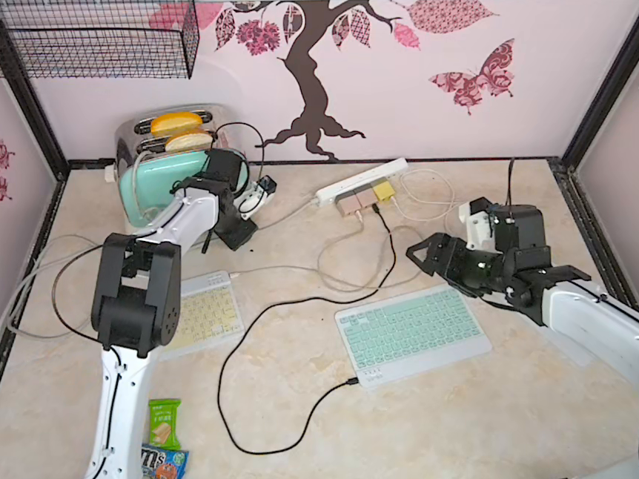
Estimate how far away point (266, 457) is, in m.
0.83
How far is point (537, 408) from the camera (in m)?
0.88
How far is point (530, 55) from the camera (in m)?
1.08
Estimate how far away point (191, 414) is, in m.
0.88
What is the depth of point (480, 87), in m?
1.14
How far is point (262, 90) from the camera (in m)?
1.13
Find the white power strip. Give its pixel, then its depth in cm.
(325, 197), 113.0 cm
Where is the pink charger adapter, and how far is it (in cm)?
(351, 205), 113.1 cm
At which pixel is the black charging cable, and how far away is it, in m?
(382, 220), 1.130 m
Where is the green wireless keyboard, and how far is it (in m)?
(387, 339), 0.954 m
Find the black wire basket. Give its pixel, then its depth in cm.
(123, 21), 95.7 cm
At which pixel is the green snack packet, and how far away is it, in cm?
(164, 417), 86.0 cm
